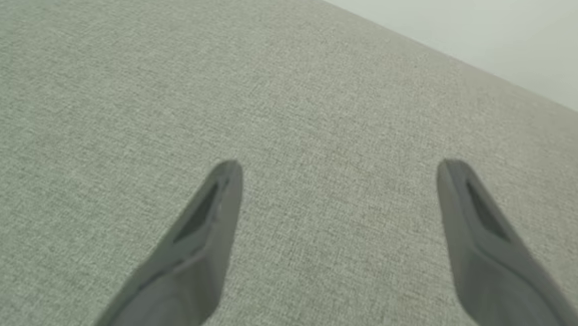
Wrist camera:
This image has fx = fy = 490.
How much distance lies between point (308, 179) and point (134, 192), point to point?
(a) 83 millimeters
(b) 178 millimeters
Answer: (a)
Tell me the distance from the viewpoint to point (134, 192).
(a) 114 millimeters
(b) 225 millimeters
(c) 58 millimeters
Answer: (b)
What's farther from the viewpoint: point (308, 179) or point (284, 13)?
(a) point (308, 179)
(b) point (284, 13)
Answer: (b)
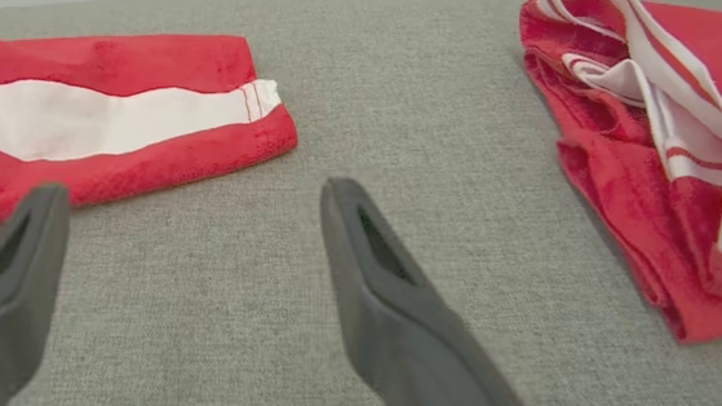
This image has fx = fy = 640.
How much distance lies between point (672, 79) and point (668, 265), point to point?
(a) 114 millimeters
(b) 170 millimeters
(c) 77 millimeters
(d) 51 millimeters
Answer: (c)
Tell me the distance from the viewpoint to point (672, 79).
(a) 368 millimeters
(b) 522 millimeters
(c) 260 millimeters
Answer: (c)
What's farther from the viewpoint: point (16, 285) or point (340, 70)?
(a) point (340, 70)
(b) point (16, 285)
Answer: (a)
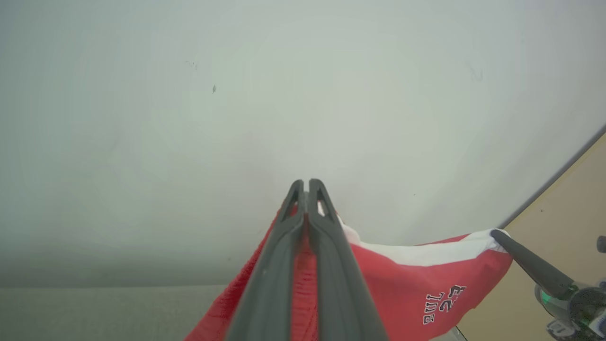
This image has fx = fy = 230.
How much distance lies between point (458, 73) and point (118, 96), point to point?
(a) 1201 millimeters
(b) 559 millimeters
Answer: (b)
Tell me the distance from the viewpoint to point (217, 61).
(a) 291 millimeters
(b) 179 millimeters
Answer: (a)
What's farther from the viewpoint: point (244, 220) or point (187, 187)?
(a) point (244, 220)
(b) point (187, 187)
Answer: (a)
